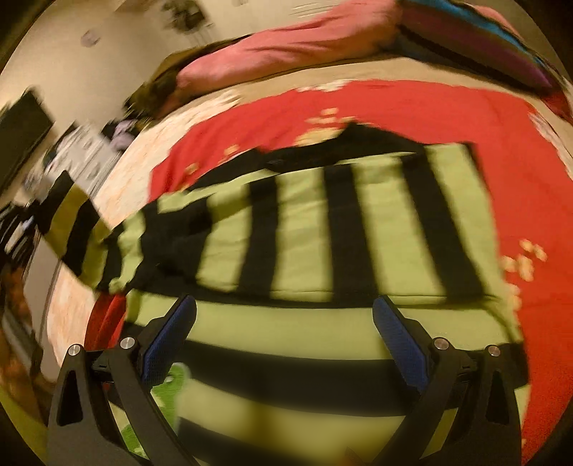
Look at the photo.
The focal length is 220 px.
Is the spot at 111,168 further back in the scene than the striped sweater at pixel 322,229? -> Yes.
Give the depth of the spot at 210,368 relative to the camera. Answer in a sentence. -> The range from the camera to the spot at 210,368 is 159 mm.
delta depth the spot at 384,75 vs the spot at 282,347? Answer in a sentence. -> Compared with the spot at 282,347, the spot at 384,75 is farther from the lens by 227 mm.
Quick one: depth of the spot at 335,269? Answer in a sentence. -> The distance from the camera to the spot at 335,269 is 176 mm.
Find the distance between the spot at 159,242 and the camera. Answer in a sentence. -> The estimated depth of the spot at 159,242 from the camera is 261 mm.
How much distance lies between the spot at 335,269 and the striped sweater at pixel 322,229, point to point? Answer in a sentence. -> The striped sweater at pixel 322,229 lies at a distance from the spot at 335,269 of about 42 mm.
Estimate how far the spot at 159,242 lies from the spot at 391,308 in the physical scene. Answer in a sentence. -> A straight line from the spot at 391,308 to the spot at 159,242 would be 278 mm long.
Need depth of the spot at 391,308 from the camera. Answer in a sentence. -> The distance from the camera to the spot at 391,308 is 91 mm.
